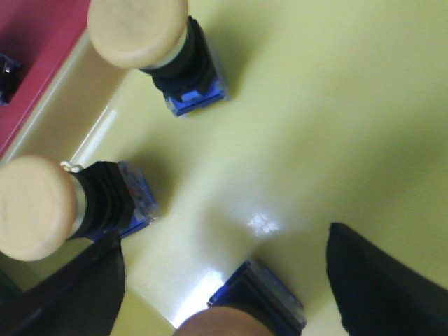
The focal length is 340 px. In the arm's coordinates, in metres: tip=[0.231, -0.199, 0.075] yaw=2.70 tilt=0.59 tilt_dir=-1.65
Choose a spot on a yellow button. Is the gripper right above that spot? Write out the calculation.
Yellow button: at (224, 324)
Going straight down, the gripper lands at: (259, 243)
Gap right in the picture ≈ 0.002 m
Gap up in the picture ≈ -0.017 m
Picture right, in the arm's axes = (cos(yaw), sin(yaw)) = (cos(2.70), sin(2.70)) = (-0.904, 0.427)
Picture up, in the arm's axes = (-sin(yaw), cos(yaw)) = (-0.427, -0.904)
Move = gap right × picture right + gap up × picture up = 0.002 × (-0.904, 0.427) + (-0.017) × (-0.427, -0.904) = (0.005, 0.016) m
Goal = tip + move = (0.231, -0.199) + (0.005, 0.016) = (0.236, -0.183) m
Length of the move = √(0.005² + 0.016²) = 0.017 m
Lined up (within 0.02 m)? 0.017 < 0.02, so yes
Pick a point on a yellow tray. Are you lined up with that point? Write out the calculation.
Yellow tray: at (322, 105)
Going straight down, the gripper lands at: (259, 243)
Gap right in the picture ≈ 0.036 m
Gap up in the picture ≈ 0.071 m
Picture right, in the arm's axes = (cos(yaw), sin(yaw)) = (cos(2.70), sin(2.70)) = (-0.904, 0.427)
Picture up, in the arm's axes = (-sin(yaw), cos(yaw)) = (-0.427, -0.904)
Move = gap right × picture right + gap up × picture up = 0.036 × (-0.904, 0.427) + 0.071 × (-0.427, -0.904) = (-0.063, -0.049) m
Goal = tip + move = (0.231, -0.199) + (-0.063, -0.049) = (0.168, -0.248) m
Length of the move = √((-0.063)² + (-0.049)²) = 0.080 m
Lined up (within 0.02 m)? 0.080 ≥ 0.02, so no
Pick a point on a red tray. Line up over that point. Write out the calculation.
Red tray: at (35, 36)
Going straight down, the gripper lands at: (259, 243)
Gap right in the picture ≈ -0.141 m
Gap up in the picture ≈ 0.135 m
Picture right, in the arm's axes = (cos(yaw), sin(yaw)) = (cos(2.70), sin(2.70)) = (-0.904, 0.427)
Picture up, in the arm's axes = (-sin(yaw), cos(yaw)) = (-0.427, -0.904)
Move = gap right × picture right + gap up × picture up = -0.141 × (-0.904, 0.427) + 0.135 × (-0.427, -0.904) = (0.070, -0.182) m
Goal = tip + move = (0.231, -0.199) + (0.070, -0.182) = (0.301, -0.381) m
Length of the move = √(0.070² + (-0.182)²) = 0.195 m
Lined up to begin with (within 0.02 m)? 0.195 ≥ 0.02, so no
